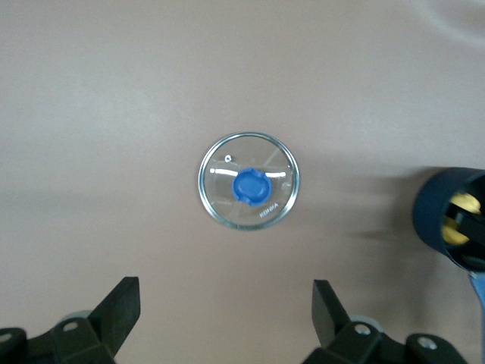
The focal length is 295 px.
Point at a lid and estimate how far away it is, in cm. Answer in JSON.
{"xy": [249, 182], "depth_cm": 45.3}
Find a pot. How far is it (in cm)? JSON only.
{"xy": [443, 220], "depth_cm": 49.3}
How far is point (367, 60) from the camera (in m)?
0.488
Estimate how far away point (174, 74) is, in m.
0.477
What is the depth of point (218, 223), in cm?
52.1
